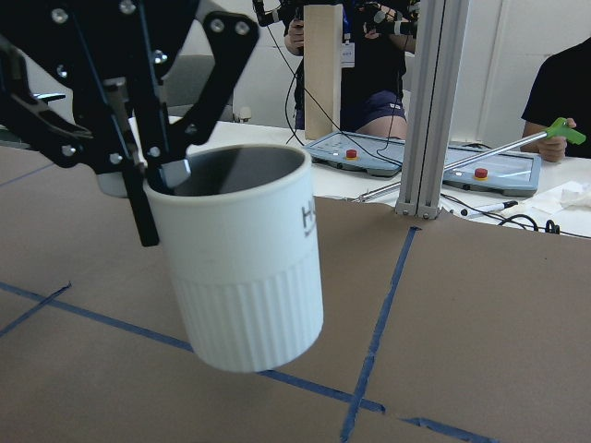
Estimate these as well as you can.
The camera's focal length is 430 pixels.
Relative to the camera, the green-tipped rod at (564, 130) sits at a depth of 1.117 m.
Relative to the camera, the surface at (572, 113) sits at a depth of 1.369 m.
Relative to the camera, the surface at (10, 362) sits at a depth of 0.447 m.
Relative to the camera, the surface at (109, 114) sits at a depth of 0.217 m.
Relative to the camera, the surface at (308, 75) sits at a depth of 1.300 m.
